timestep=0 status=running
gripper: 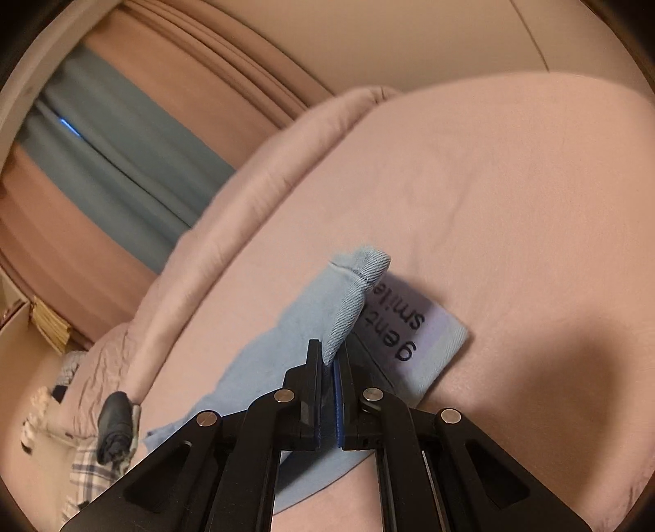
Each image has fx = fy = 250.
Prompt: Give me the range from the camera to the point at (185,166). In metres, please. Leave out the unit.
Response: 1.031

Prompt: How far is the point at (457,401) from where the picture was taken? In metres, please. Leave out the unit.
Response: 0.105

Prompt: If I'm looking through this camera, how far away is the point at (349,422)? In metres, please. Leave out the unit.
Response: 0.068

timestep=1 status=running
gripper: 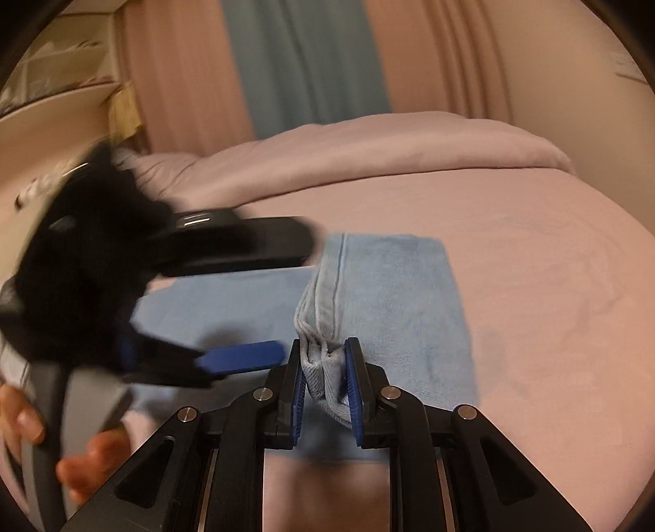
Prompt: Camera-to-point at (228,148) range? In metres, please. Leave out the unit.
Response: 1.023

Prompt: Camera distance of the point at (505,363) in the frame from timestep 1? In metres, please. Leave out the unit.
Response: 0.140

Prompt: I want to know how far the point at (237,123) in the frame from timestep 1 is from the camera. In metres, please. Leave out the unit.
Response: 0.952

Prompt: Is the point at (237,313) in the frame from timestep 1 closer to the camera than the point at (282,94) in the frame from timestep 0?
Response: Yes

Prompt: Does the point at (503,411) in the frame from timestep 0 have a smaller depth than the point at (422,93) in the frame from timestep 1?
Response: Yes

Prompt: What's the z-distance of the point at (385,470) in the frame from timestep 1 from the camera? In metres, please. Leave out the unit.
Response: 0.113

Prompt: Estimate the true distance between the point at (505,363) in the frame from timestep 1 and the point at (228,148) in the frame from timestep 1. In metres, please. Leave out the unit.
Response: 1.267

